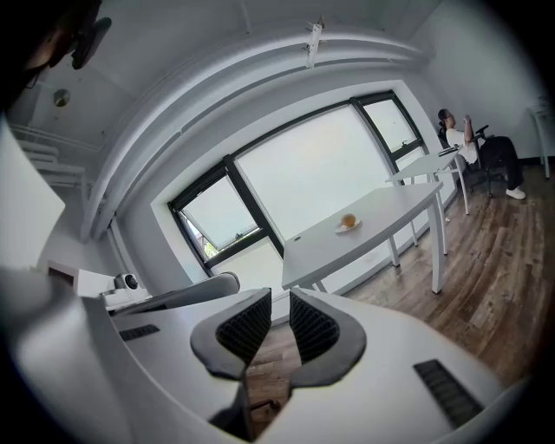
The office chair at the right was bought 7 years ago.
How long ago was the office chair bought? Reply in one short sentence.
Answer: The office chair was bought 7 years ago.
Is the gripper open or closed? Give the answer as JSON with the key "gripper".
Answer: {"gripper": "open"}
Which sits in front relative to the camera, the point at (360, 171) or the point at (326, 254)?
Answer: Between the point at (360, 171) and the point at (326, 254), the lens is nearest to the point at (326, 254).
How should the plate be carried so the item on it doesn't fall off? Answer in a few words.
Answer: Keep it level and move slowly.
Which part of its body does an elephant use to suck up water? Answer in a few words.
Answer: Its trunk.
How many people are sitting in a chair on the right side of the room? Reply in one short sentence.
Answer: There is one person sitting there.
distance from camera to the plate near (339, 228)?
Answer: The camera is separated from the plate near (339, 228) by 0.67 metres.
